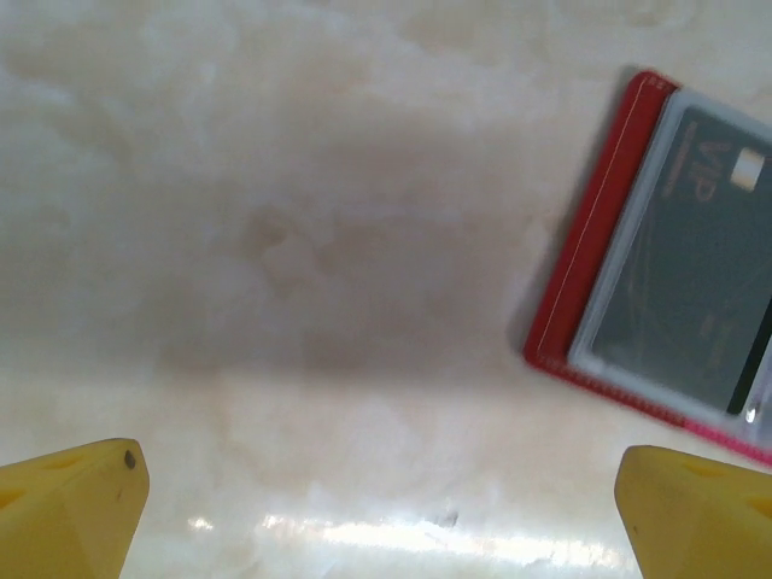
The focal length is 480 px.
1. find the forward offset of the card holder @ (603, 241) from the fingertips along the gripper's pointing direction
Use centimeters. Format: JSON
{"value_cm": 7.2}
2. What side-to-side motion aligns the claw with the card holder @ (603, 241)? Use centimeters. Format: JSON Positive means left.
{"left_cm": -7.0}
